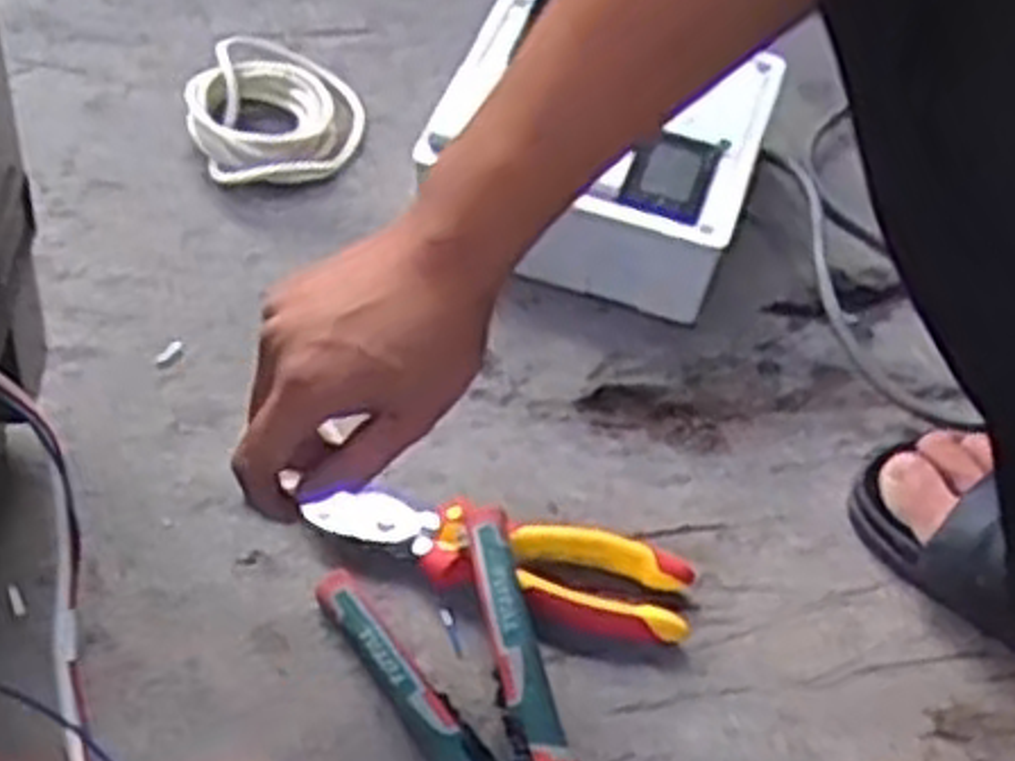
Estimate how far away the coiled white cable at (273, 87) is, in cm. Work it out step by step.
Opposite edges: (185, 112), (366, 112)
True size: about 11.5 cm
Size in the image = 366 - 185 = 181 px
Focal length: about 1370 px
Distance from the camera = focal length * true size / size in the image = 1370 * 11.5 / 181 = 87.0 cm
